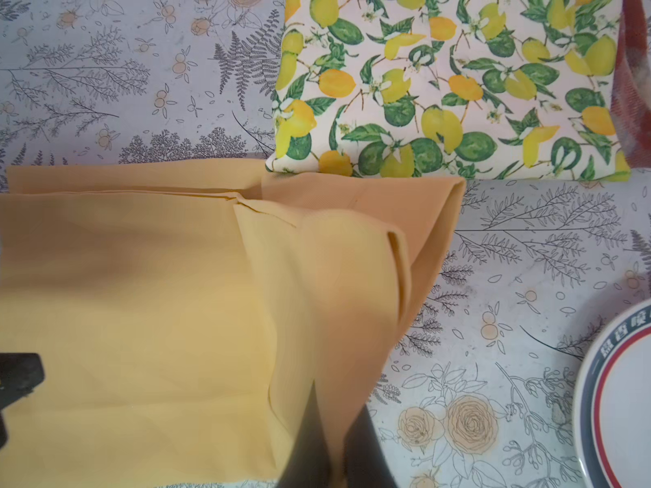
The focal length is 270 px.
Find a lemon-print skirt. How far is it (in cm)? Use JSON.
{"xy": [468, 88], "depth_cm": 17.9}
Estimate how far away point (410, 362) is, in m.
0.21
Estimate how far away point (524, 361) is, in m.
0.21
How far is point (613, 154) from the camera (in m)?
0.17
